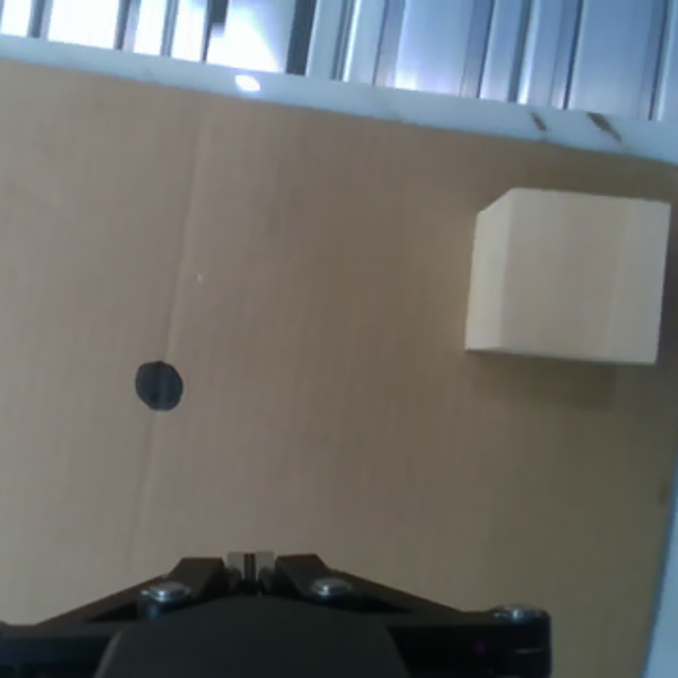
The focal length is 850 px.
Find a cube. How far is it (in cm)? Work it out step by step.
Location: (569, 277)
Endpoints: (470, 266), (663, 285)
Size in pixels = sqrt((663 - 470)^2 + (285 - 266)^2) = 194 px
True size: about 7.6 cm
Depth = focal length * true size / size in pixels = 850 * 7.6 / 194 = 33.3 cm
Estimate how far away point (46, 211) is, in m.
0.379
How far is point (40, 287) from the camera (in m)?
0.378
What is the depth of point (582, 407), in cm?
37.5
